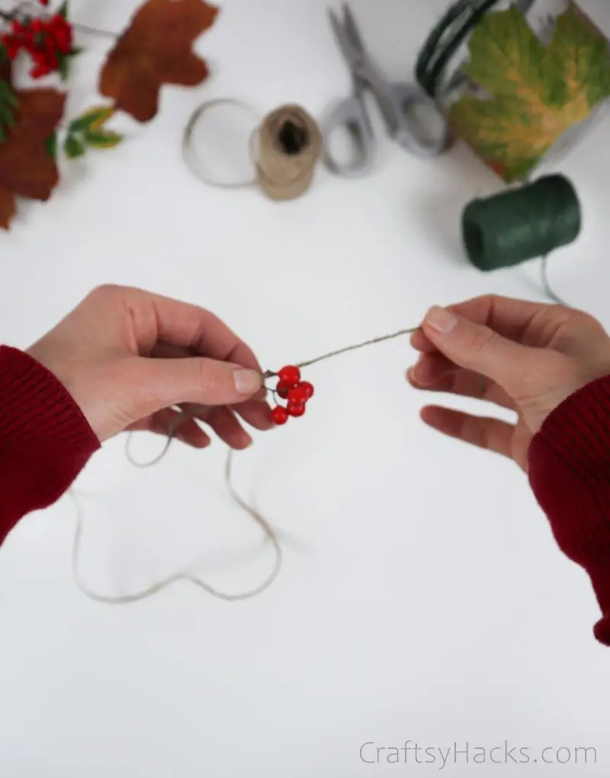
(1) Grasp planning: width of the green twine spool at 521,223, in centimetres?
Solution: 4.6
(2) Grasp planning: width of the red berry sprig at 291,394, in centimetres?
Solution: 2.0
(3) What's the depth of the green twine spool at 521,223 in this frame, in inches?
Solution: 28.6
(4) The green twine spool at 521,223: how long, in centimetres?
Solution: 7.8
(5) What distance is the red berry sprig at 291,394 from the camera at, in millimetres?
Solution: 633
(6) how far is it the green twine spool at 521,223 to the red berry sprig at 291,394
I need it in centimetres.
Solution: 20.3
